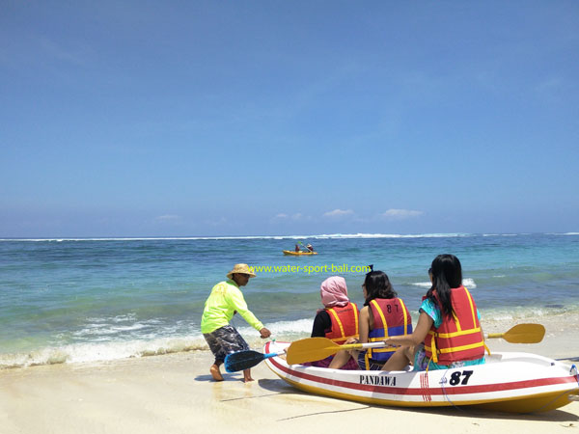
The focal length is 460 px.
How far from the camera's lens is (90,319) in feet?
34.8

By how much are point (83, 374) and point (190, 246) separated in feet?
148

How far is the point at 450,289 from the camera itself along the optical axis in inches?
151

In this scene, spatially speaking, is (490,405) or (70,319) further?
(70,319)

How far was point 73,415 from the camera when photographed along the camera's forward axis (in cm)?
481

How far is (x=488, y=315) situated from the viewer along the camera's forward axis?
1094 centimetres

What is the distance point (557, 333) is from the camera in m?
8.72

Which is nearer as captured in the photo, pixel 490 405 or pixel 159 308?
pixel 490 405

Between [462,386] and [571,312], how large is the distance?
9.37 metres

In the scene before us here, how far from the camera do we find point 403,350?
452 cm

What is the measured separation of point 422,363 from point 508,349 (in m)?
4.16

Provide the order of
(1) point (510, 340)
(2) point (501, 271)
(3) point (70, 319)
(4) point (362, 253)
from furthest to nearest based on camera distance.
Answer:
1. (4) point (362, 253)
2. (2) point (501, 271)
3. (3) point (70, 319)
4. (1) point (510, 340)

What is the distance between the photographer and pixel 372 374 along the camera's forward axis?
452cm

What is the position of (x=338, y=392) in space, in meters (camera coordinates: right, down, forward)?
(0.52, 1.85, 4.79)

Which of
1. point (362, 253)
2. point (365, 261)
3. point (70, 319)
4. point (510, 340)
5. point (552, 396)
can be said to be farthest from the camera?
point (362, 253)

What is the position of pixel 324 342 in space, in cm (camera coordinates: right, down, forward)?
(37, 130, 467)

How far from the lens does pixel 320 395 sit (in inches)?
199

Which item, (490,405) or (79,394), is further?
(79,394)

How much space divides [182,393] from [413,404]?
9.27 feet

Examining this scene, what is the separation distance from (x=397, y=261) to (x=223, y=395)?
24.1 meters

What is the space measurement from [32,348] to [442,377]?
23.5 feet

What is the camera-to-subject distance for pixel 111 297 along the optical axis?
13396mm

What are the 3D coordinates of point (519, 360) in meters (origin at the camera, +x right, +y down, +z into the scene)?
(2.21, 1.38, 4.28)
